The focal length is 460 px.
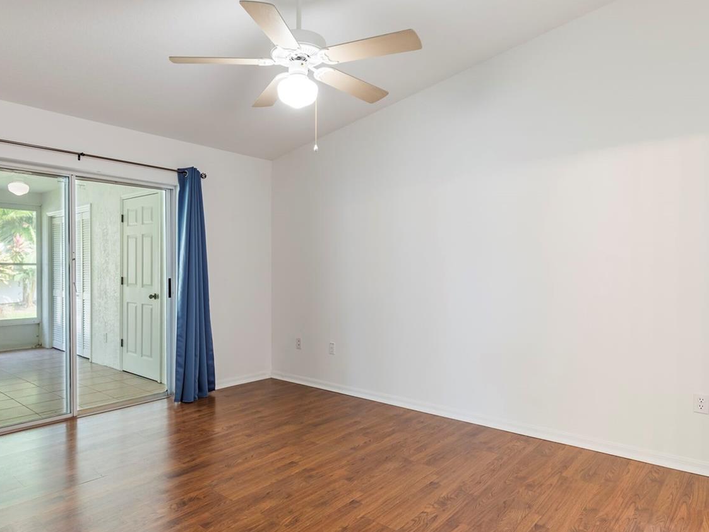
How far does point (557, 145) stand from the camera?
363cm

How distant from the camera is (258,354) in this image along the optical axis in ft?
17.7

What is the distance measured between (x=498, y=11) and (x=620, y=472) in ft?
10.2

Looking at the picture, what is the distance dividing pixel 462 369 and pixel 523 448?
31.7 inches

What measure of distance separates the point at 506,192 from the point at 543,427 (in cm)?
185

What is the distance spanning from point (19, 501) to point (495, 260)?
3.60m

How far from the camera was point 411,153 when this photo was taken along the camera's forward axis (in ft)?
14.4

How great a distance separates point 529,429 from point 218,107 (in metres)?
3.67

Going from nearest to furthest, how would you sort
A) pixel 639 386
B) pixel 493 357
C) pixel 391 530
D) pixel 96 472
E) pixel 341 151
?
pixel 391 530 → pixel 96 472 → pixel 639 386 → pixel 493 357 → pixel 341 151

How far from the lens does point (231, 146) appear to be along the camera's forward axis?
16.1 feet

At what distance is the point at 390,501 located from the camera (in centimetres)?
254

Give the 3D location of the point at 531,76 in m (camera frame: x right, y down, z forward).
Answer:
(1.36, -1.47, 3.75)

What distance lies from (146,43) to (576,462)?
3964 mm

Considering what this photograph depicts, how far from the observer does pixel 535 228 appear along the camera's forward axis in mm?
3711

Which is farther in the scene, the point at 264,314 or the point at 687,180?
the point at 264,314

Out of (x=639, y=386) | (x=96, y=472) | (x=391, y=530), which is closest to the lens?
(x=391, y=530)

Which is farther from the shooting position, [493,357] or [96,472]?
[493,357]

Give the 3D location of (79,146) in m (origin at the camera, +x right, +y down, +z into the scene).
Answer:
(-2.37, -1.02, 3.78)

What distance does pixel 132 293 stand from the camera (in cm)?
508

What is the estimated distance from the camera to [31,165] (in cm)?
353

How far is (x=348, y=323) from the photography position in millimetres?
4818

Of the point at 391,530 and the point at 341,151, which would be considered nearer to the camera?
the point at 391,530

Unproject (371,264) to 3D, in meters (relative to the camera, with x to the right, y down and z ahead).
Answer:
(0.16, -0.01, 4.65)
